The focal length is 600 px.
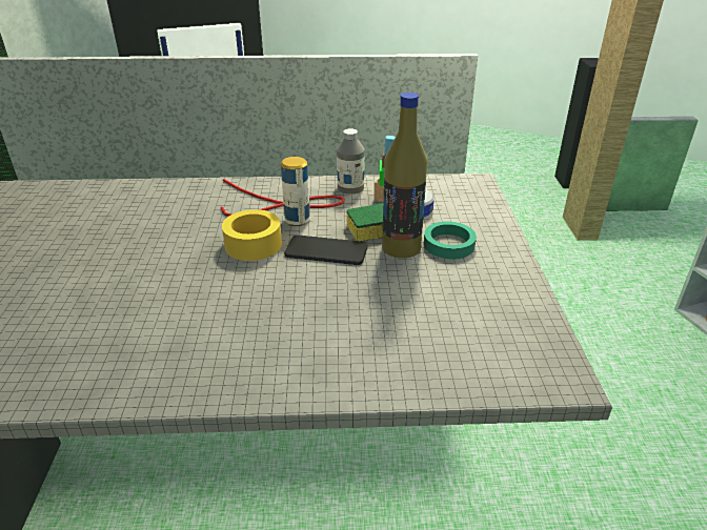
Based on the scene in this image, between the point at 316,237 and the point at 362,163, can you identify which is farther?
the point at 362,163

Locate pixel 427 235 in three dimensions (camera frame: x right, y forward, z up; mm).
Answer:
(144, 1150, 58)

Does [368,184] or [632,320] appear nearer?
[368,184]

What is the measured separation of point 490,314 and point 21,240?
3.000ft

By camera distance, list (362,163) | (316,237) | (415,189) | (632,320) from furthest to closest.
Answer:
(632,320), (362,163), (316,237), (415,189)

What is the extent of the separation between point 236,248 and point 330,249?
177 mm

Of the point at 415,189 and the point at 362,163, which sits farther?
the point at 362,163

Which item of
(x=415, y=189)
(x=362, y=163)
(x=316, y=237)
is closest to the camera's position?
(x=415, y=189)

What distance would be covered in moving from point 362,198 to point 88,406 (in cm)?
71.8

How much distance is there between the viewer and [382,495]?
1777mm

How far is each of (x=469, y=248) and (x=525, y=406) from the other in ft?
1.241

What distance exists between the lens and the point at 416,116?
99.9cm

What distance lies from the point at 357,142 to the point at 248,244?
35.9 cm

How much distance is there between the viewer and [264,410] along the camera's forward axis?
820mm

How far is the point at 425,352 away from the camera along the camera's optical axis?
91.4 cm

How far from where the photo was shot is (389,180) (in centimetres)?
105.0

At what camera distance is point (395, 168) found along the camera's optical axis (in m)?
1.029

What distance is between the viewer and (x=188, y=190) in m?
1.354

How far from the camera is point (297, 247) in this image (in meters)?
1.143

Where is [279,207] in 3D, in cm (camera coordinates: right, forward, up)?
(-16.0, 128.9, 12.4)

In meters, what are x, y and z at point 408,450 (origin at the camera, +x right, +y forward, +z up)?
(0.178, 1.912, -0.597)

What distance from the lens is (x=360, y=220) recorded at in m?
1.170

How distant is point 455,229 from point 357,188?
265mm
